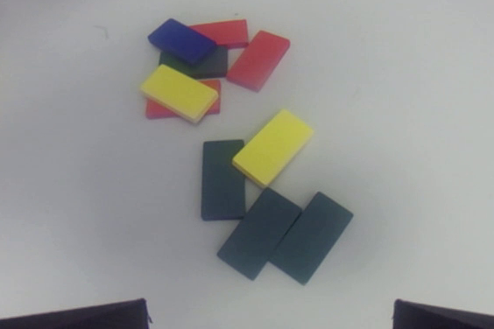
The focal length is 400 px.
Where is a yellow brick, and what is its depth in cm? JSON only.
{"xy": [285, 134], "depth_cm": 20.5}
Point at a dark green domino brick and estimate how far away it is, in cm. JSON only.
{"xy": [315, 230], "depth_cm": 18.9}
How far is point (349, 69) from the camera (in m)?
0.228
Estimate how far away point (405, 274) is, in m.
0.187
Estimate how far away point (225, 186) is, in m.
0.197
